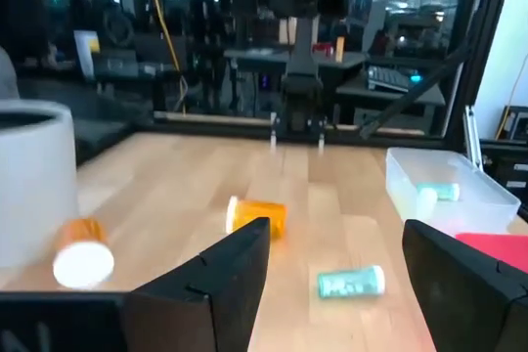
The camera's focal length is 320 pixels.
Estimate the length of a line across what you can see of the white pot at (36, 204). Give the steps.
Real size ~ 17.5 cm
Edge pixels: (36, 101), (36, 259)
Apparent size = 259 - 101 = 158 px
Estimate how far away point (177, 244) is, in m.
0.36
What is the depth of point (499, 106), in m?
2.32
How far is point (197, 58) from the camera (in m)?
2.05
